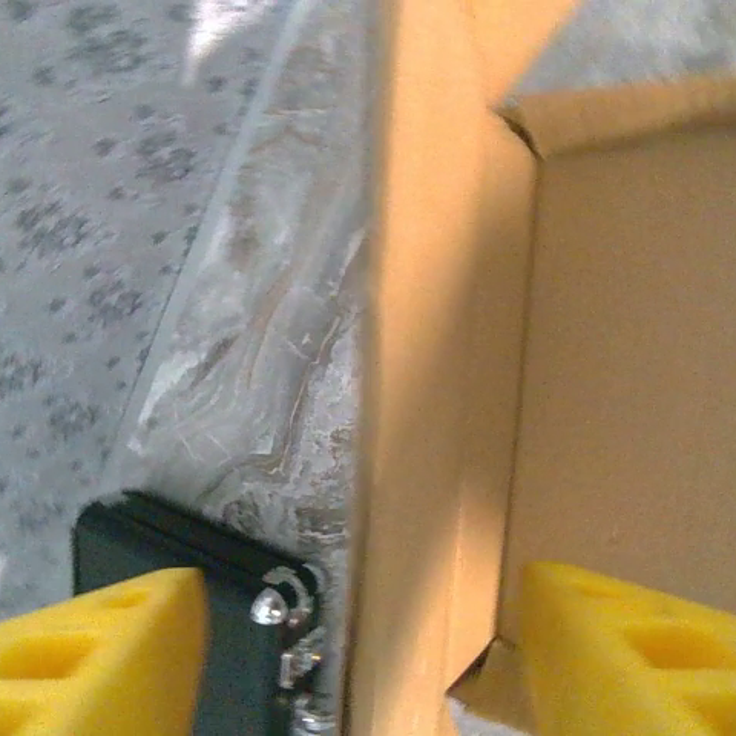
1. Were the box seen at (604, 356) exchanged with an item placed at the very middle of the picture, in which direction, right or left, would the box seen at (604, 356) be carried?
left
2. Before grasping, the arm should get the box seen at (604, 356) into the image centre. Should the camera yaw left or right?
right
